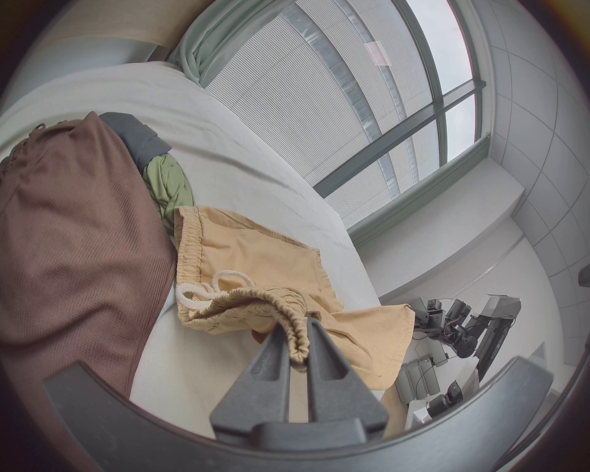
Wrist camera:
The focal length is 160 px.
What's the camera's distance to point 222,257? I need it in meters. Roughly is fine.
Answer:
0.21 m
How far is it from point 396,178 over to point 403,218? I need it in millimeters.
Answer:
633 mm
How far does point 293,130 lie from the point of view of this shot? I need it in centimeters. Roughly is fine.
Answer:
108 cm
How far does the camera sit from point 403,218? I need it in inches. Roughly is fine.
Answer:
75 in
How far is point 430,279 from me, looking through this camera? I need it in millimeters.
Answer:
1883 mm
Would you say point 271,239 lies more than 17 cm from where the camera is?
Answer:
yep
